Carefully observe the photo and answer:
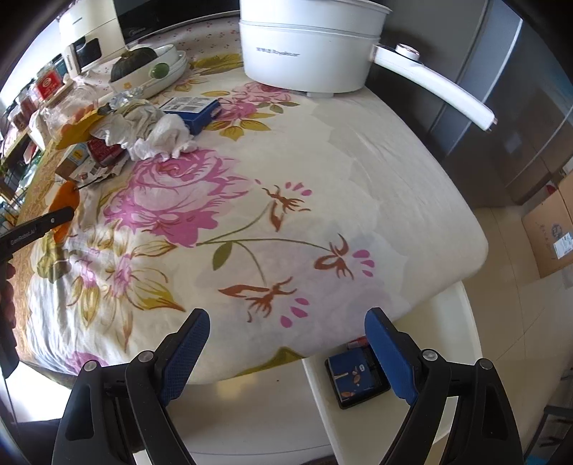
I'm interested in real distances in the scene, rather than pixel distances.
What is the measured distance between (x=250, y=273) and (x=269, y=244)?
1.13 inches

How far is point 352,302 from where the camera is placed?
16.1 cm

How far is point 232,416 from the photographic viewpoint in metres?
0.370

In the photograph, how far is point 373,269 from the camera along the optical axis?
172 mm

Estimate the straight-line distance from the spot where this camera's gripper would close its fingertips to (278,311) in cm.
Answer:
3.0

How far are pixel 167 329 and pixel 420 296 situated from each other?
21.2 cm

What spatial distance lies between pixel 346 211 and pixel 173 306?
169mm

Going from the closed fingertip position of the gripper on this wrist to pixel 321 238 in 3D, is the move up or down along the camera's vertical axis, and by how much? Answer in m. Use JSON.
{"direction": "up", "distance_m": 0.047}

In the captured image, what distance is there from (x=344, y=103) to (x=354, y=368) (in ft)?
1.522

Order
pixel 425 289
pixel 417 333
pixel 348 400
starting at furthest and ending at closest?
pixel 348 400, pixel 417 333, pixel 425 289

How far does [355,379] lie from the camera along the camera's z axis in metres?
0.358

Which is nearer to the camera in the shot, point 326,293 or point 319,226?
point 326,293

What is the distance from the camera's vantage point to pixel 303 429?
365mm

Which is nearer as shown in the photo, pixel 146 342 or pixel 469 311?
pixel 146 342

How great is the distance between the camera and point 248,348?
0.145 m

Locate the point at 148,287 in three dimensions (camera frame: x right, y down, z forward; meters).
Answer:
(-0.119, 0.030, 0.159)

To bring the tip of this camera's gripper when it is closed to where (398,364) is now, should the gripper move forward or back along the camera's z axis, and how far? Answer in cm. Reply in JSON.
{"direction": "back", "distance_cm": 5.9}

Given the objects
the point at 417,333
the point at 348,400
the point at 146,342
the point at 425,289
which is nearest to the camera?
the point at 146,342

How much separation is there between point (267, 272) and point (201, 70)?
1.470ft

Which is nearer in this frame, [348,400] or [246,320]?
[246,320]

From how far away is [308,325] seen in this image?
0.153 metres

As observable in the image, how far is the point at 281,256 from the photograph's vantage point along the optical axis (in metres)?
0.174

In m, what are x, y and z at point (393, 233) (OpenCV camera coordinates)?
(0.097, -0.017, 0.187)

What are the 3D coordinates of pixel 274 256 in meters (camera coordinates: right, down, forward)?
(-0.011, 0.004, 0.174)

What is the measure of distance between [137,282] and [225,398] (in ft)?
1.200

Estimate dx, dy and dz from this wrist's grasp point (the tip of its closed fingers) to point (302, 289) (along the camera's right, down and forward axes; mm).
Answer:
(9, -8, 35)

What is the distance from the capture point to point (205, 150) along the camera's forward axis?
22.0 centimetres
